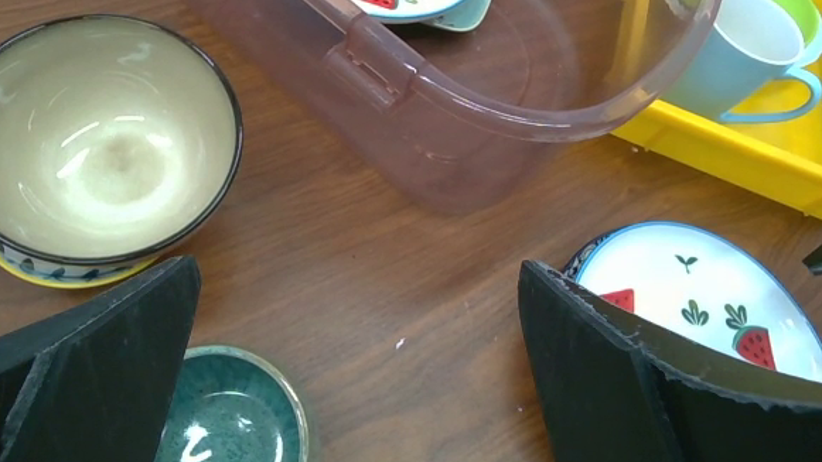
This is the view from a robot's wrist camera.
If someone wants the gripper to touch the teal mug, which way, right or left, should they move it in the camera's view?
A. left B. right
B. right
Drag the teal mug horizontally toward the nearest side edge of the frame. Which of its sides is at the front, right or left?
A. right B. left
A. right
Would turning the camera left reduce the error in centring the yellow tray located at (776, 160)?
A. no B. yes
A. no
